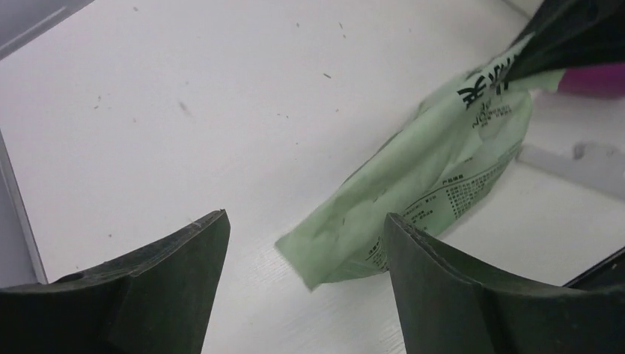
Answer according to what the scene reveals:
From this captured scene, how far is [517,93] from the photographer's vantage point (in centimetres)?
25.2

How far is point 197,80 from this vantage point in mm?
457

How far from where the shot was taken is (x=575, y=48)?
0.202 metres

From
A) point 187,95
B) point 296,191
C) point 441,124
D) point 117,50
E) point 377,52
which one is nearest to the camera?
point 441,124

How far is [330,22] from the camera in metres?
0.443

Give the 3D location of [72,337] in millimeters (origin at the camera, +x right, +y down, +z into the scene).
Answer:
(-43, 29, 58)

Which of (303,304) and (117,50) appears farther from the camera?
(117,50)

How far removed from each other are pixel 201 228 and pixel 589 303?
0.108m

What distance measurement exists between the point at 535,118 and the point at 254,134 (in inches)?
13.13

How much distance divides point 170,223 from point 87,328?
37.8 cm

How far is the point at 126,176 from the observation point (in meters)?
0.439

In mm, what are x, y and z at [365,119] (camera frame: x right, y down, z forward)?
(65, -71, 399)

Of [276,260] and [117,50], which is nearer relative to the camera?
[276,260]

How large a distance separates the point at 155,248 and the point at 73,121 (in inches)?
19.57

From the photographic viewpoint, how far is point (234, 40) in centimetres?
46.3

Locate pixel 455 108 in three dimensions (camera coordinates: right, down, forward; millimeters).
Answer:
(80, -39, 181)

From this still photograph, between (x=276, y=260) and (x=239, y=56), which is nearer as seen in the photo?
(x=276, y=260)

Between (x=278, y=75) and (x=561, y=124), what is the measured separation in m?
0.342

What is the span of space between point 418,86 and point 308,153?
15.9cm

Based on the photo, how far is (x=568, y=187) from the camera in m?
0.340

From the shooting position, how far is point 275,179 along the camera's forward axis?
400mm

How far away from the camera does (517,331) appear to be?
5.2 cm

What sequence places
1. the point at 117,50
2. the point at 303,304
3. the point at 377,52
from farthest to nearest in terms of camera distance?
the point at 117,50 > the point at 377,52 > the point at 303,304
